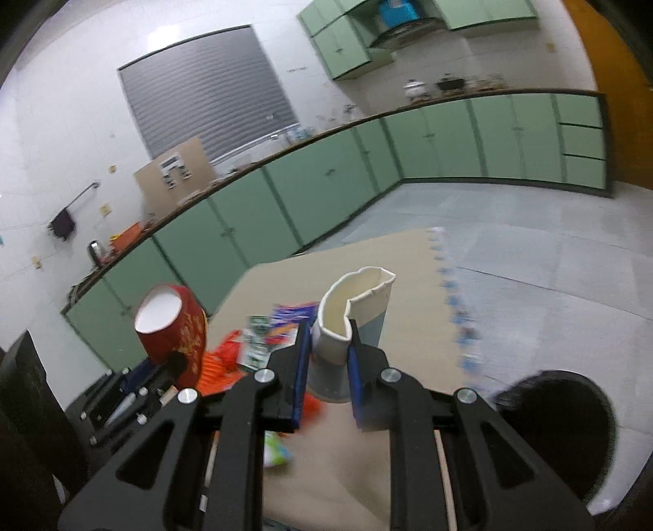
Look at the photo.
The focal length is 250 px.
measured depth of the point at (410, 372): 0.283 m
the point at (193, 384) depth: 0.165 m
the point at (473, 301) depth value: 0.922 m
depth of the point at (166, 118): 1.499 m
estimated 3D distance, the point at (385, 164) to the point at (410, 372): 2.350 m
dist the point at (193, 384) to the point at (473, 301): 1.046 m
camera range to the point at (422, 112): 1.780 m
